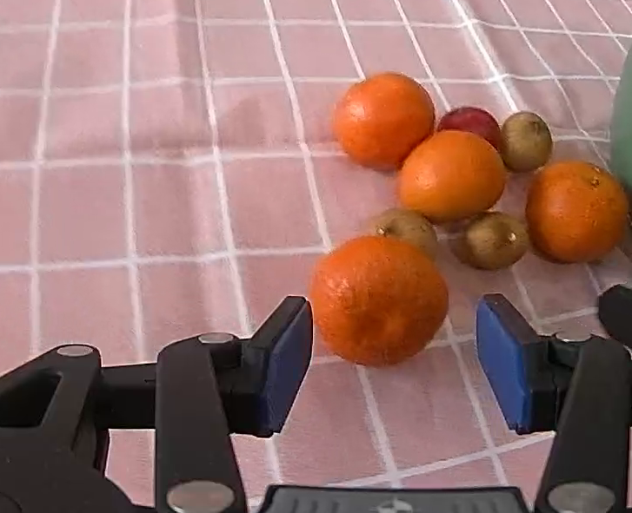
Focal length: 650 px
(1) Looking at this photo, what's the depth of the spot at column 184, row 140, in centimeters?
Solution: 26.9 cm.
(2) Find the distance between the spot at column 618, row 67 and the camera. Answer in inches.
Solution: 14.0 in.
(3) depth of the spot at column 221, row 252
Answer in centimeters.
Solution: 24.5 cm.
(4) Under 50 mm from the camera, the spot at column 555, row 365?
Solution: No.
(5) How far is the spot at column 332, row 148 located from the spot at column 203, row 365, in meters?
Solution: 0.197 m.
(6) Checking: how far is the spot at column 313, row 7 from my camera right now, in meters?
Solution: 0.333 m.
